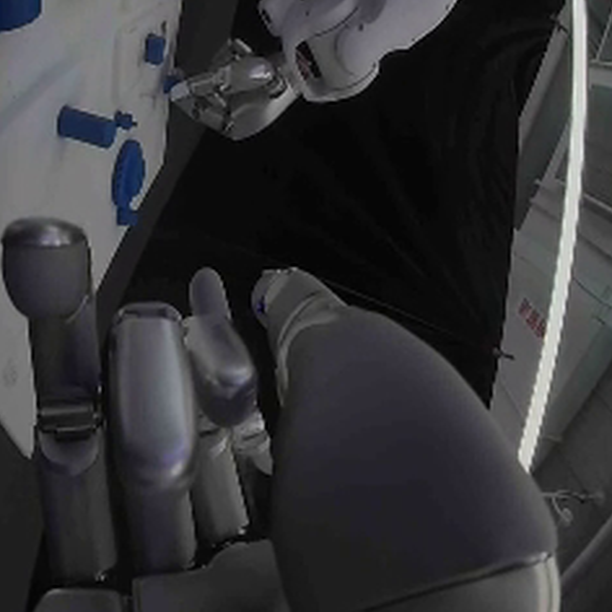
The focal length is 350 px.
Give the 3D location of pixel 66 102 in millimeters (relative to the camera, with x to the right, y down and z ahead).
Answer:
(-125, -87, 148)

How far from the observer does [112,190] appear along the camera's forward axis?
261mm

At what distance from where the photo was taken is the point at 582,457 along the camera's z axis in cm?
182.0

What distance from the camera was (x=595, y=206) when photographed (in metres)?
1.931

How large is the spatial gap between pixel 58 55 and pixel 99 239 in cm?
16.0

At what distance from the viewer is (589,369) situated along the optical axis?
6.123 feet

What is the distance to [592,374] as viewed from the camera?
188.5 cm

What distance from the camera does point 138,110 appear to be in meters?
0.270

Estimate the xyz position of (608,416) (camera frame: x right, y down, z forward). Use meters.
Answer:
(1.964, 0.545, 1.731)

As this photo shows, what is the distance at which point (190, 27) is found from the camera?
1.137 ft

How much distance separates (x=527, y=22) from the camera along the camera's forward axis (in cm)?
93.1

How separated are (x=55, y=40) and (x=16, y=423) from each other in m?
0.169

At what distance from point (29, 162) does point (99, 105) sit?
7.9 cm

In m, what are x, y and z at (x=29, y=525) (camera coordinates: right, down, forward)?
(-0.210, 0.130, 0.196)

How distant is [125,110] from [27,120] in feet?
0.442

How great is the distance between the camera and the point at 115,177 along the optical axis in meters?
0.257

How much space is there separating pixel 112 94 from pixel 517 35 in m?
1.270
